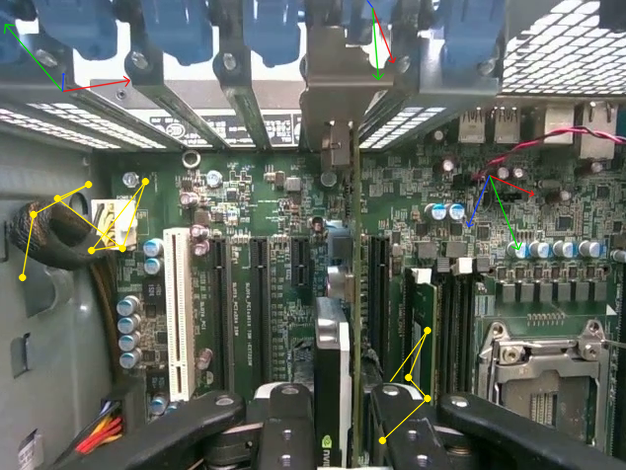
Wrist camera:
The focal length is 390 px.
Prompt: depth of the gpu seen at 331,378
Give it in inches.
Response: 4.8 inches

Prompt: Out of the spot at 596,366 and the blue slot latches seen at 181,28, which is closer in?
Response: The blue slot latches seen at 181,28

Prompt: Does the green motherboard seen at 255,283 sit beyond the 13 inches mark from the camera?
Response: No

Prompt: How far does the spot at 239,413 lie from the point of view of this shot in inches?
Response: 3.7 inches

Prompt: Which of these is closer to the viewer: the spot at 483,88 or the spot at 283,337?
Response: The spot at 483,88

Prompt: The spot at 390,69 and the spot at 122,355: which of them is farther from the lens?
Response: The spot at 122,355

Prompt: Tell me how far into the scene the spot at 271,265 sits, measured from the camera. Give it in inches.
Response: 8.0 inches

